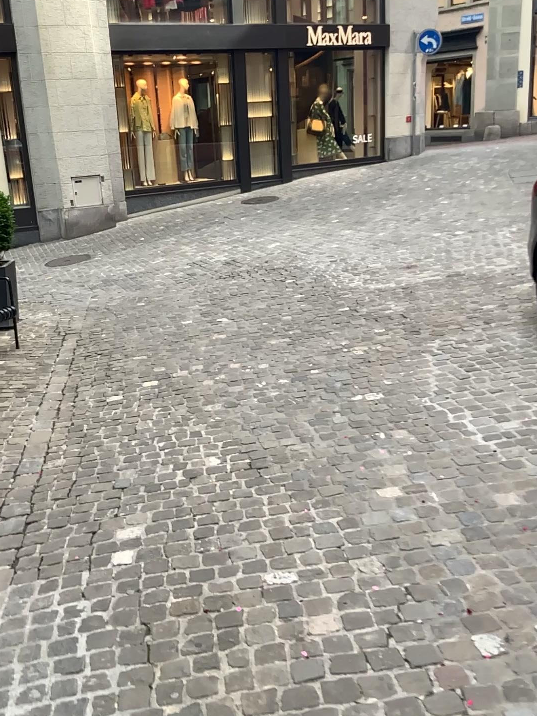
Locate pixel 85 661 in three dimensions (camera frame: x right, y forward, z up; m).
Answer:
(-0.56, 2.43, -0.93)

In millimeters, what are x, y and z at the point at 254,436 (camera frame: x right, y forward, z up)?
(-75, 4103, -403)

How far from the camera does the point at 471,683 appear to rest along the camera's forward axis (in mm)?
2173

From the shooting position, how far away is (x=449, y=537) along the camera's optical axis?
2.91 meters

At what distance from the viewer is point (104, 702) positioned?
7.34ft

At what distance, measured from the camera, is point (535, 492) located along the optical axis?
3.16 metres

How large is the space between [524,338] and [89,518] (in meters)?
3.00

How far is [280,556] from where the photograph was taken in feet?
9.55

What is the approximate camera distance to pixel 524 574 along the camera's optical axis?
2626 mm

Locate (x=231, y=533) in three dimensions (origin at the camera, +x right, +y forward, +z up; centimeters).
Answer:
(-14, 311, -69)

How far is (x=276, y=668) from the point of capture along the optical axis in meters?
2.30

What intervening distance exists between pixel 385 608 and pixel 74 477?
1849mm

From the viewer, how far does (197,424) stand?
4.36 m

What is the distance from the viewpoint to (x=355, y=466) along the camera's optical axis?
3606 mm
